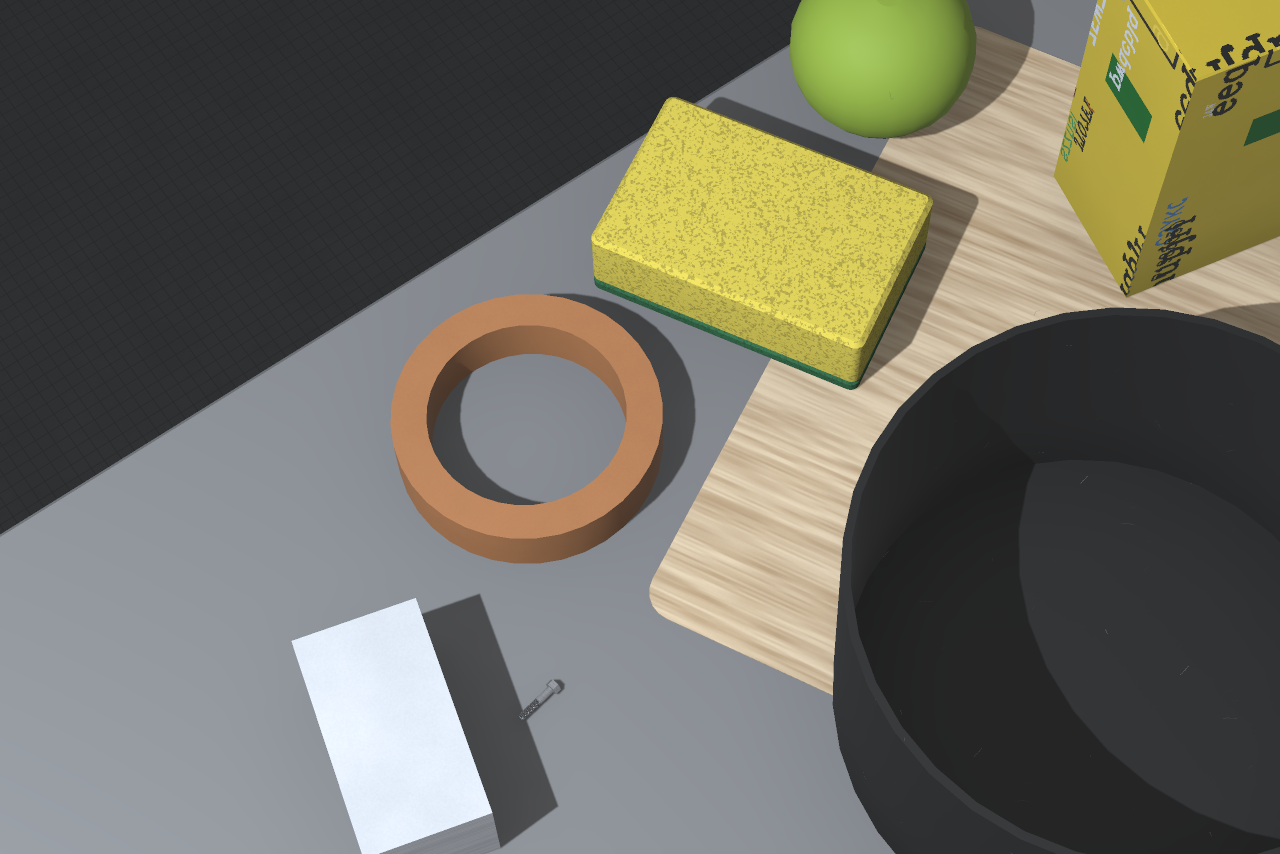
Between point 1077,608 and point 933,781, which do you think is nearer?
point 933,781

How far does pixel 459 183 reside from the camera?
6.657ft

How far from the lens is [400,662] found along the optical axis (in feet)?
2.939

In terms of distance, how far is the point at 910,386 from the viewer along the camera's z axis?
98.7 cm

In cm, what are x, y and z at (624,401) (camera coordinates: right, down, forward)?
(-0.6, -1.0, 96.9)

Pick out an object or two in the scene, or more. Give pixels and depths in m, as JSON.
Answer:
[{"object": "sponge", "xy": [761, 242], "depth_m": 0.973}, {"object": "block", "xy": [395, 736], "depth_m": 0.884}]

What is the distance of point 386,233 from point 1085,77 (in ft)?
3.667

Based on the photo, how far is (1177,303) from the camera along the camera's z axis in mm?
1001

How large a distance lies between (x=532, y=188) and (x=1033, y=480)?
1.108 m

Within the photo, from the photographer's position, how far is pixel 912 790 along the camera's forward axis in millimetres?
830

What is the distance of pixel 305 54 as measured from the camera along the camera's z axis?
2.085m

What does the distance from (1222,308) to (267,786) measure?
0.414m

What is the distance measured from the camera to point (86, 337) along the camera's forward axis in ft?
6.475

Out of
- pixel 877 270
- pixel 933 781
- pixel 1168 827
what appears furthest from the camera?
pixel 877 270

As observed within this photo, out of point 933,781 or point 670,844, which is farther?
point 670,844

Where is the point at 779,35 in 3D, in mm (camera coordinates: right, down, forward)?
(115, -322, 2086)

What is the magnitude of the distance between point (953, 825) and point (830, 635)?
135 mm

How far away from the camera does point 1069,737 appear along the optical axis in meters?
0.920
